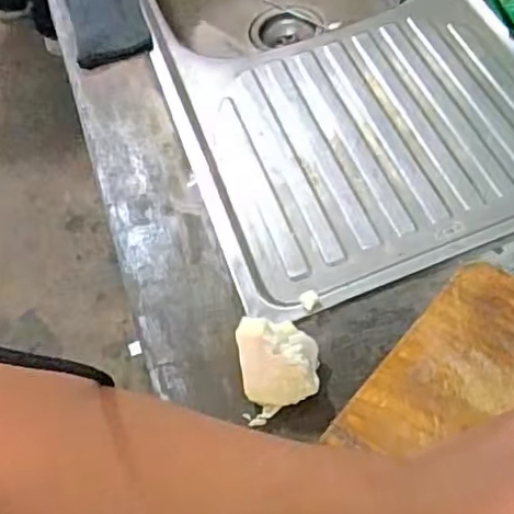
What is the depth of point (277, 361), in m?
0.493
